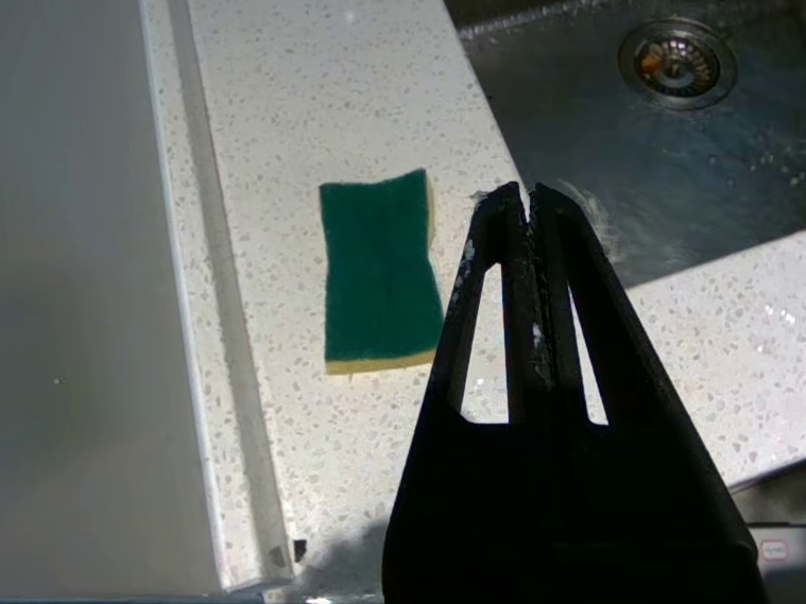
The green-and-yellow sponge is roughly 2.1 inches across.
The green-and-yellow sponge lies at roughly 13.3 inches from the camera.
